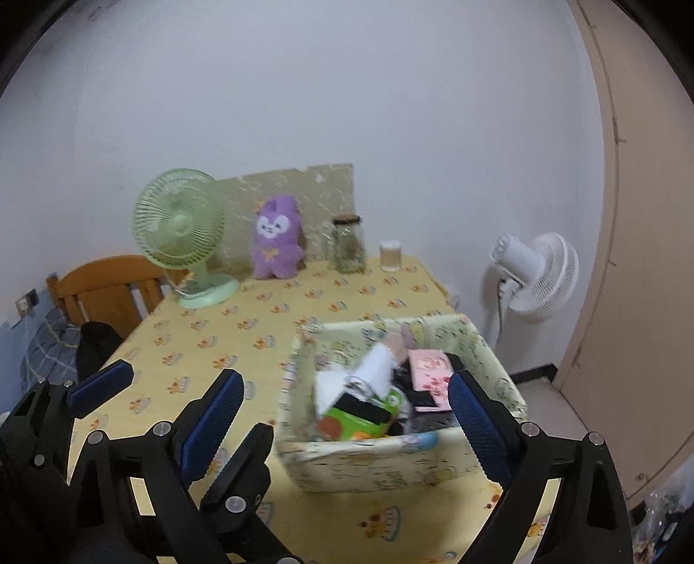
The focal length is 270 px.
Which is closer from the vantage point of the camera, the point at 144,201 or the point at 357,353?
the point at 357,353

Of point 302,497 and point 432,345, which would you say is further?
point 432,345

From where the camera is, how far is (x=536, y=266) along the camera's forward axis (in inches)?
24.29

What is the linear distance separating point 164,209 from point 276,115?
0.407 m

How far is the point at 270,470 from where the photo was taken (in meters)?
0.230

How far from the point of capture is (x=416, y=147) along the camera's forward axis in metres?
0.655

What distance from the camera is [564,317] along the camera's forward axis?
3.082 feet

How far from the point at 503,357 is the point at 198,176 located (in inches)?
50.36

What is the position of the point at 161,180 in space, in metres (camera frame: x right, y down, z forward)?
(-0.366, -0.236, 0.403)

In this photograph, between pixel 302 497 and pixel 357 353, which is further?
pixel 357 353

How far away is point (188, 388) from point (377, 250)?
629 millimetres

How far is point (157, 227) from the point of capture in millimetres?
433

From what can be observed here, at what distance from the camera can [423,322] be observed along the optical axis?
0.293 m

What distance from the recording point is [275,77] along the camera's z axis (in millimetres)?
538

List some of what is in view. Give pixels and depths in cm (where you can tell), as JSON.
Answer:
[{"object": "purple plush bunny", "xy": [277, 248], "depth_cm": 66.2}, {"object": "green desk fan", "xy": [181, 234], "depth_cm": 46.0}, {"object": "white floor fan", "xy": [538, 273], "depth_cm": 61.9}, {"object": "pale yellow fabric basket", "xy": [382, 469], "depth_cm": 17.6}, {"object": "wooden chair", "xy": [103, 286]}, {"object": "cotton-swab tub", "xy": [390, 256], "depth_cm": 67.3}]

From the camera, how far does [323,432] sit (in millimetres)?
204

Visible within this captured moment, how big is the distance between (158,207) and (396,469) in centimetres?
57.9

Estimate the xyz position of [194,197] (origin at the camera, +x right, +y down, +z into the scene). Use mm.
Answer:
(-306, -208, 455)
